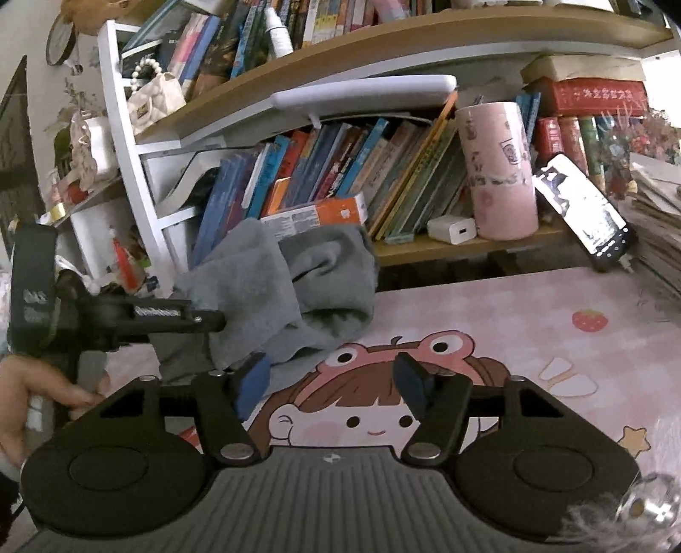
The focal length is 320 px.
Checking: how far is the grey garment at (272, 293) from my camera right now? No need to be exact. 26 centimeters
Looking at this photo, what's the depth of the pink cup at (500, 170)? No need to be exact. 30 centimeters
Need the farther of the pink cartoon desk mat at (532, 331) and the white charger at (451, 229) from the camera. the white charger
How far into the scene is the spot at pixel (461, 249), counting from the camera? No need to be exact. 37 centimeters
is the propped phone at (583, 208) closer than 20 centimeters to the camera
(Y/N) N
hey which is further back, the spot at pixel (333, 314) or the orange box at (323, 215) the orange box at (323, 215)
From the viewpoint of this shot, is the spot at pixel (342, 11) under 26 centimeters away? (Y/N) N
